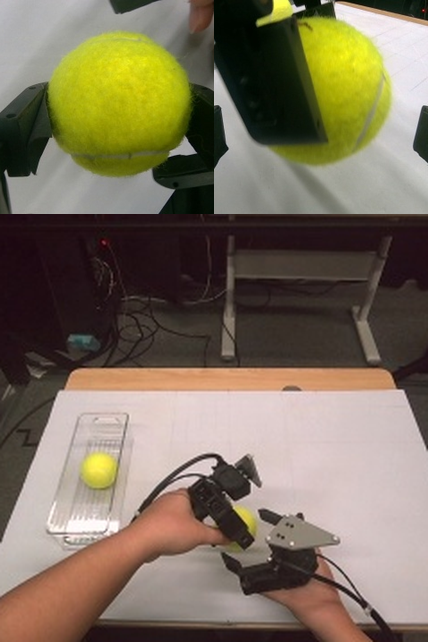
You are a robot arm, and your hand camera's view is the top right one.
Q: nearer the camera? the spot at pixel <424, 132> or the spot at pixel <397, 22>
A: spot at pixel <424, 132>
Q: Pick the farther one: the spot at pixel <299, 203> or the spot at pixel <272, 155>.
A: spot at pixel <272, 155>
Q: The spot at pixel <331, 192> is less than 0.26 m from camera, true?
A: yes
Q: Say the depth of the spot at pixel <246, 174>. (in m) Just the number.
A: 0.138
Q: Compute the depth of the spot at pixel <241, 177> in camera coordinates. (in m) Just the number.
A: 0.136
